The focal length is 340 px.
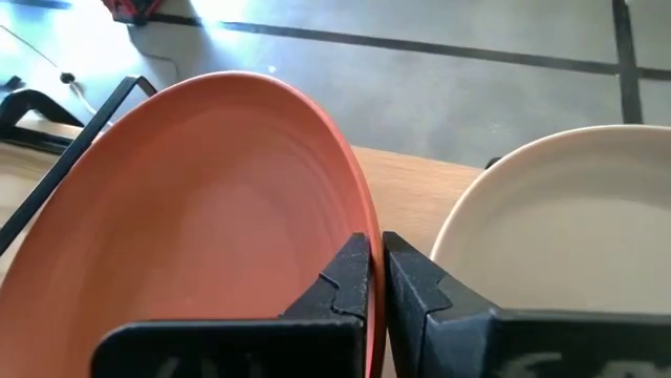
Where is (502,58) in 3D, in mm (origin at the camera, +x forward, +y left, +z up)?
(1669, -796, 648)

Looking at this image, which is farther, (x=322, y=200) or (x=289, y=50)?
(x=289, y=50)

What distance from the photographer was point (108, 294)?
173mm

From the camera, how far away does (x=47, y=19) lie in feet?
7.19

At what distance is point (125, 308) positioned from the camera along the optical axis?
6.71 inches

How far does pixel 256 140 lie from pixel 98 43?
248.8 centimetres

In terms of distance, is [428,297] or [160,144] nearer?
[428,297]

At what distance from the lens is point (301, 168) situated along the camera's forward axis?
0.15m

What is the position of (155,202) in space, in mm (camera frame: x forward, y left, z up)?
(181, 100, -7)

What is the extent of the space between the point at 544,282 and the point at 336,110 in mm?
1481

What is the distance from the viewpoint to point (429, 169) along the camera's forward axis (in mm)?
199

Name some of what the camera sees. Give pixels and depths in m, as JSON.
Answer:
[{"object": "cream plate", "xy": [555, 219], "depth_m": 0.163}]

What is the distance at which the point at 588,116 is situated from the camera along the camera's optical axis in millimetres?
1467

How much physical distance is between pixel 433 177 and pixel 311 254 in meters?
0.09

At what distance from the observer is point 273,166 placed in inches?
6.10

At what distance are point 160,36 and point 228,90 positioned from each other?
225.7cm

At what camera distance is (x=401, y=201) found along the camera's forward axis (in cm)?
19.1

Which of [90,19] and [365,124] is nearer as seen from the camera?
[365,124]
